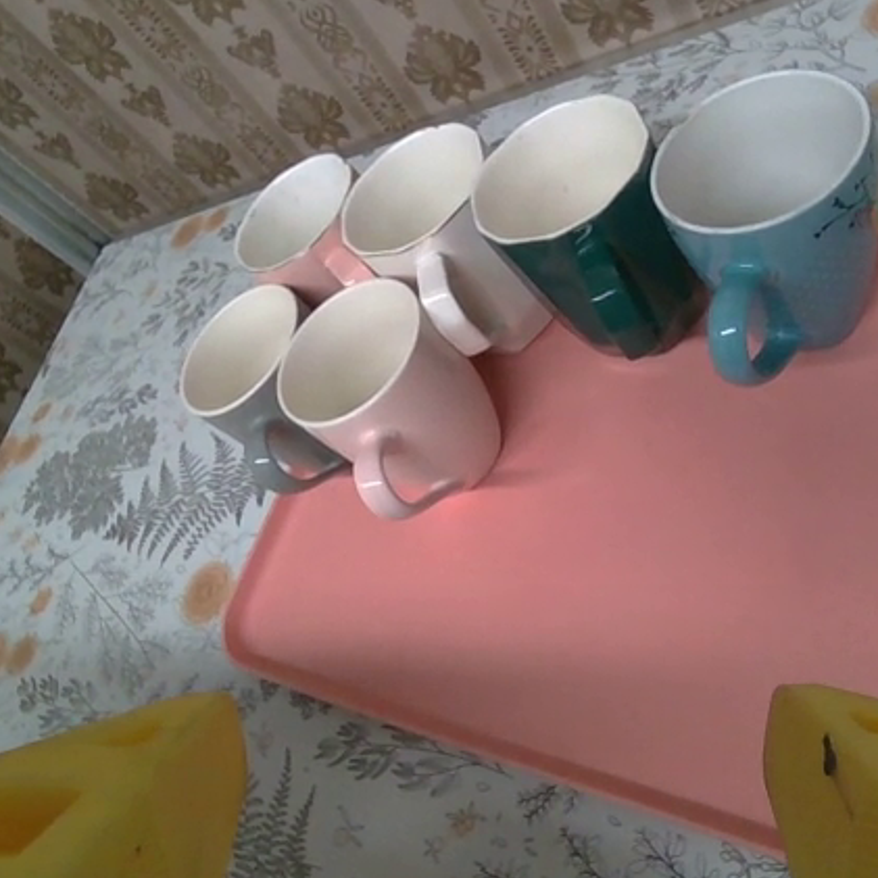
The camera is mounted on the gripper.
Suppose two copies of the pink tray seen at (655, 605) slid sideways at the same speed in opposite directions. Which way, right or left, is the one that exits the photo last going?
Left
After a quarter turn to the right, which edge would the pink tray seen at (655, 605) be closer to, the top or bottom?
Bottom
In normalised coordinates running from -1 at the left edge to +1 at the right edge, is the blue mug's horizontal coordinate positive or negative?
Positive
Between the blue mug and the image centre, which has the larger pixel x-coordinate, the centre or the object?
The object
